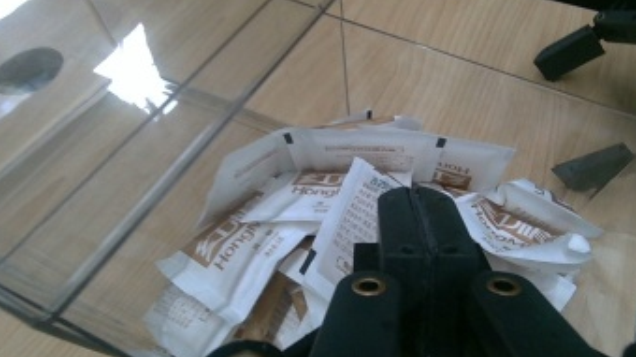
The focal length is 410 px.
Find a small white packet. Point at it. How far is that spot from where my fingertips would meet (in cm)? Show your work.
Where the fingertips would meet: at (405, 225), depth ≈ 11.4 cm
Small white packet: at (189, 331), depth ≈ 15.5 cm
Forward = object depth - fingertip depth = 15.5 - 11.4 = 4.1 cm
Right of the fingertips ≈ -7.9 cm
Down from the fingertips ≈ 4.4 cm
Distance = √(forward² + right² + down²) = √(4.1² + (-7.9)² + 4.4²) = 9.9 cm
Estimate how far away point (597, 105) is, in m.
0.15
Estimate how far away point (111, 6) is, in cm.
33.9
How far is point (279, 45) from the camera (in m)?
0.17
